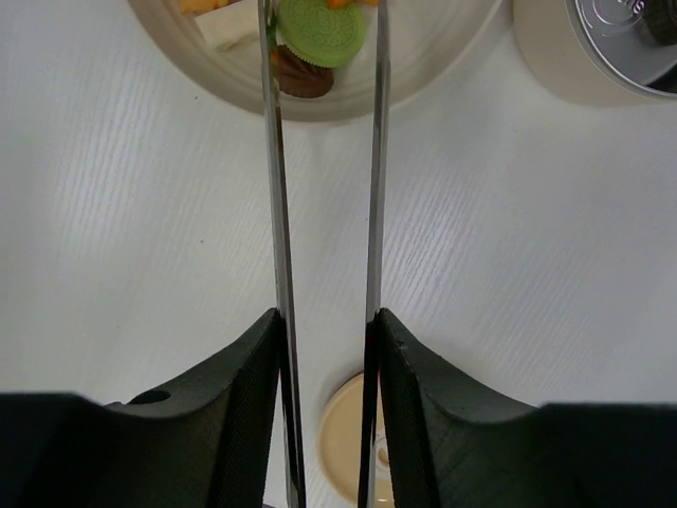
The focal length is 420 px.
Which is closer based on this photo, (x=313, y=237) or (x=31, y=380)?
(x=313, y=237)

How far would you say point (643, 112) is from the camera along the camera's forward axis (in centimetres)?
23.4

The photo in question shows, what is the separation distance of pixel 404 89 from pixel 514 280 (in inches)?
5.39

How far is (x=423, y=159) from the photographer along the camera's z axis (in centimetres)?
24.1

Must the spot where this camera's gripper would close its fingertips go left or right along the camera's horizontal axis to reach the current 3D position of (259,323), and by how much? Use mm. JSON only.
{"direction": "left", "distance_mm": 20}

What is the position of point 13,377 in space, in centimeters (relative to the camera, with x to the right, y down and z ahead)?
(-22.2, 8.2, 27.9)

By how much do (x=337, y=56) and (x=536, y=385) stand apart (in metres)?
0.245

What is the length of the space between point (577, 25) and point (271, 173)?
16.1 centimetres

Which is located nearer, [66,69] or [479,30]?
[479,30]

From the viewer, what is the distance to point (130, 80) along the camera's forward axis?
0.229 meters

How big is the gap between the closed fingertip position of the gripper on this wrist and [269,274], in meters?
0.118

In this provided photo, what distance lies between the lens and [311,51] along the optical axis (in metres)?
0.203

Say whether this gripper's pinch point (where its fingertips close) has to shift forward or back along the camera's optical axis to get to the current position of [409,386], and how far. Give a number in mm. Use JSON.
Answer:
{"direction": "back", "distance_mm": 67}

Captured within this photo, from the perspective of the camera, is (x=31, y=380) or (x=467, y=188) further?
(x=31, y=380)

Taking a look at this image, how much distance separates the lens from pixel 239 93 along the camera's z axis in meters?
0.216

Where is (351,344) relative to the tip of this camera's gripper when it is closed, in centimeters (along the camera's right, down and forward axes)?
(1.2, 3.7, 12.4)

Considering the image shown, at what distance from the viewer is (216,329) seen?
0.887 ft

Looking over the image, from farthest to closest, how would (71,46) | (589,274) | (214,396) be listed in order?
1. (589,274)
2. (71,46)
3. (214,396)

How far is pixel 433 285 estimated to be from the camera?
0.861 ft

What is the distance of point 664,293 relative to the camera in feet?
0.869

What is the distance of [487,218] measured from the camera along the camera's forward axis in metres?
0.251

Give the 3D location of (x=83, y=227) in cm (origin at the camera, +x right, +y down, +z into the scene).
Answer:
(-15.6, -1.9, 25.1)

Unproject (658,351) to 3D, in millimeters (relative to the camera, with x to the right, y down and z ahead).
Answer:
(216, 64, 277)

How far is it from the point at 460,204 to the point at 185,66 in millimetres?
169

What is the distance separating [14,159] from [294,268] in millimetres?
176

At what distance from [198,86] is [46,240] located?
0.142m

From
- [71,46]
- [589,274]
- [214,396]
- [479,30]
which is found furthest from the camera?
[589,274]
